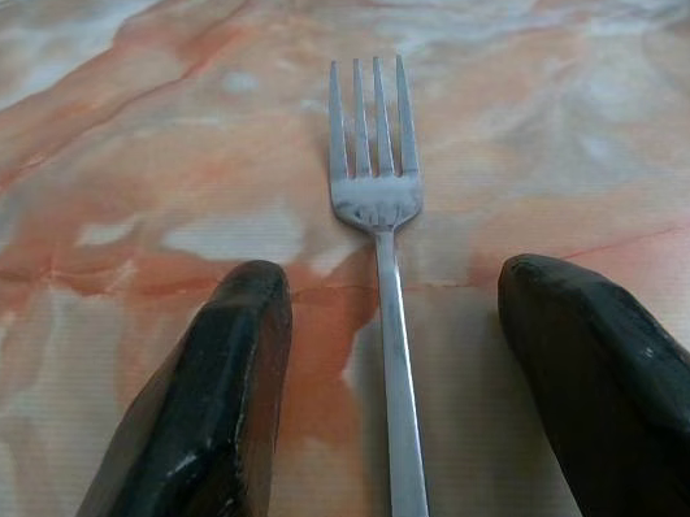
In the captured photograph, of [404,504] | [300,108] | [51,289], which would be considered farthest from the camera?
[300,108]

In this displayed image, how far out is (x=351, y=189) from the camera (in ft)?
0.442

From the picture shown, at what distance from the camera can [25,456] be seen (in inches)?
3.91

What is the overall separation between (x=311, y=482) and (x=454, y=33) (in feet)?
0.517

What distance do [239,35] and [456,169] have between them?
0.347 feet

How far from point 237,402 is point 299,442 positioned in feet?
0.121

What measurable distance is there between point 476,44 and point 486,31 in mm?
10

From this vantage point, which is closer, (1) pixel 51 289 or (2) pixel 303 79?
(1) pixel 51 289

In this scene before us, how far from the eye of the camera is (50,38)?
20.2 cm

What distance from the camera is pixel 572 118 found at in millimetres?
150

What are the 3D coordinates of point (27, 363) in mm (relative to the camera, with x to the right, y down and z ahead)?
(-67, 22, 112)

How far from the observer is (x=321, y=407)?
100mm

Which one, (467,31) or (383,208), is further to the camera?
(467,31)

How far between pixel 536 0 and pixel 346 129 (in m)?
0.104

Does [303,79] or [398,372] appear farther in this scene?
[303,79]

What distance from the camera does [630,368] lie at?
0.064 m

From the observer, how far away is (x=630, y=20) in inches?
7.21

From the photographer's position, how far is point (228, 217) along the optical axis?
0.134 m

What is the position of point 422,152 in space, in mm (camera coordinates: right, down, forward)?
(21, -29, 144)

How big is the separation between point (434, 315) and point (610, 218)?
5.1 centimetres

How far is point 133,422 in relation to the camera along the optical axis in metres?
0.063

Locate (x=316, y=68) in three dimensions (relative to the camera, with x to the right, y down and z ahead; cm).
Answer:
(-1.0, -6.4, 17.5)

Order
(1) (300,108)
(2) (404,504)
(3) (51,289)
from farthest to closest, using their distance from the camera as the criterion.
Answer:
(1) (300,108)
(3) (51,289)
(2) (404,504)
